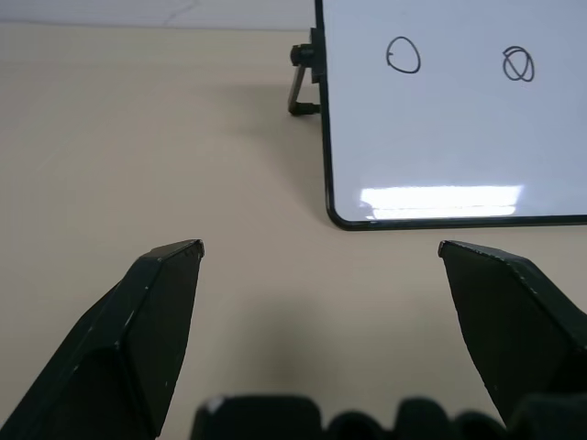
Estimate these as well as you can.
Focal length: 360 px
How far off is the spot at pixel (485, 275) from whoever took this picture? Answer in a sentence.
Answer:
The estimated depth of the spot at pixel (485, 275) from the camera is 8.0cm.
Guess how far the spot at pixel (498, 368) is from the lens. Answer in a sentence.
Answer:
The camera is separated from the spot at pixel (498, 368) by 7.4cm.
Please determine whether the spot at pixel (166, 412) is closer to the camera than the spot at pixel (382, 160). Reply YES or NO.
Answer:
YES
How distant is the spot at pixel (485, 275) from the spot at pixel (504, 384)? Answer in a sentence.
Answer:
The 3D distance between the spot at pixel (504, 384) and the spot at pixel (485, 275) comes to 2.3cm.
distance from camera to the spot at pixel (504, 384)? Answer in a sentence.
Answer:
The spot at pixel (504, 384) has a depth from the camera of 7.2cm.
